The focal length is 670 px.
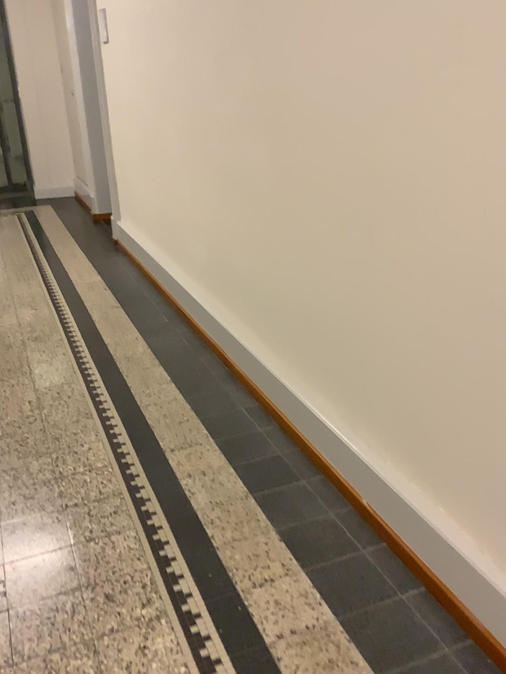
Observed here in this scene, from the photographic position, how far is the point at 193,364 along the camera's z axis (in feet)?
10.8

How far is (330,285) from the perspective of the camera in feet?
7.24

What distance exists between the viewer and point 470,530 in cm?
169

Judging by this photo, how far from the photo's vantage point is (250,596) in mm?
1836

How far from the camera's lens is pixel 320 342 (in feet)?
7.72

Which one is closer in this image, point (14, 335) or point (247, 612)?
point (247, 612)

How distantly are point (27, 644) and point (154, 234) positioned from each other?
130 inches

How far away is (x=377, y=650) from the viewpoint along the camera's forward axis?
1650 mm

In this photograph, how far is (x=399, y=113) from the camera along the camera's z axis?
66.5 inches

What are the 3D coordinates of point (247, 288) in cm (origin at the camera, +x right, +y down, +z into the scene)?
(-2, -21, 294)

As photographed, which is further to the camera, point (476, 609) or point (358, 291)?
point (358, 291)

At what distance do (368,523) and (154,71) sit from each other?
290 cm

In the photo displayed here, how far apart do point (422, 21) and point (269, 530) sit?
1473 millimetres

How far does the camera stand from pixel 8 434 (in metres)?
2.75

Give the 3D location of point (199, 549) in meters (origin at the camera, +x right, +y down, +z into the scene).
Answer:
(-0.16, 0.65, 2.04)

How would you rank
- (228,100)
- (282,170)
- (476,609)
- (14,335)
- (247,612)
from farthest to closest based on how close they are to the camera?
(14,335) > (228,100) > (282,170) > (247,612) > (476,609)

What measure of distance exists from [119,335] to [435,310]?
7.65 ft

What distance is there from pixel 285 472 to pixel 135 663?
93cm

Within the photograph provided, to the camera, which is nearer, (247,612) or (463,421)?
(463,421)

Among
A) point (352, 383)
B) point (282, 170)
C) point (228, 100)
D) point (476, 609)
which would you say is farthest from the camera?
point (228, 100)

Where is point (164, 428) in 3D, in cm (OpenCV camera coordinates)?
(-36, 37, 274)

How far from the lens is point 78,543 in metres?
2.08

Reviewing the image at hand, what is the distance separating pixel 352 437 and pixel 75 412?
130 cm
